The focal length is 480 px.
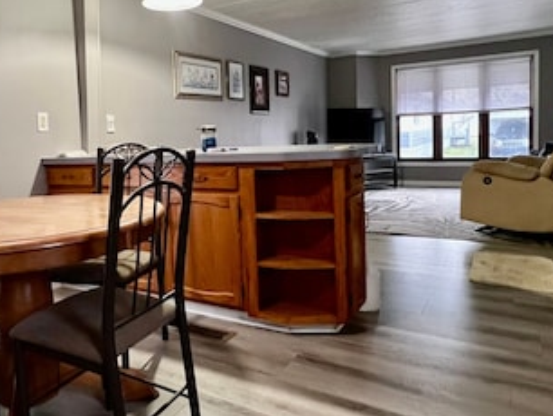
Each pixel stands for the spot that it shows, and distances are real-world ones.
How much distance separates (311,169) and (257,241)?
466 millimetres

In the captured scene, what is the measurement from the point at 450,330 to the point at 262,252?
0.99 m

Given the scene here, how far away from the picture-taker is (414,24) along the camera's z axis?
6059 mm

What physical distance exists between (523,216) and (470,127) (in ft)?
12.4

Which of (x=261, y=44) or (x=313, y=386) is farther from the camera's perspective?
(x=261, y=44)

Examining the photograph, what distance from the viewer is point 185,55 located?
440 cm

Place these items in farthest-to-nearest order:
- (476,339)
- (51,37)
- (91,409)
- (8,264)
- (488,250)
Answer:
(488,250) > (51,37) > (476,339) > (91,409) > (8,264)

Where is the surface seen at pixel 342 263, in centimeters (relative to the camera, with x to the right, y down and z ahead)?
(30, 26, 246)

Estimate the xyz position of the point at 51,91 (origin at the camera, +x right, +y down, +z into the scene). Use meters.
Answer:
(-1.57, -0.81, 3.08)

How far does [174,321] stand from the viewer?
1608mm

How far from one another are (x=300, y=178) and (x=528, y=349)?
49.2 inches

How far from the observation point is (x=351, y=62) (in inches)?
310

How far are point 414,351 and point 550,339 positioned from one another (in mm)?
653

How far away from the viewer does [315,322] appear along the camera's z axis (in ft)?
8.22

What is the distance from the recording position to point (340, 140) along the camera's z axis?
7.84 m

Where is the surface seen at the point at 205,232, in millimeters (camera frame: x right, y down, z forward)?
(-402, 124, 2580)

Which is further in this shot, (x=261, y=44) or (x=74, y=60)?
(x=261, y=44)

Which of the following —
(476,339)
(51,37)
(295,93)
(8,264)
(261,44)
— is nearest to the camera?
(8,264)

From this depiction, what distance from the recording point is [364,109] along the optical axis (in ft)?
25.3

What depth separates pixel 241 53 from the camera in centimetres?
539

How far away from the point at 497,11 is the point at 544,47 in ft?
6.21

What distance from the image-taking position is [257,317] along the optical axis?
2543 mm

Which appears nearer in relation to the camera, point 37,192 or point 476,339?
point 476,339
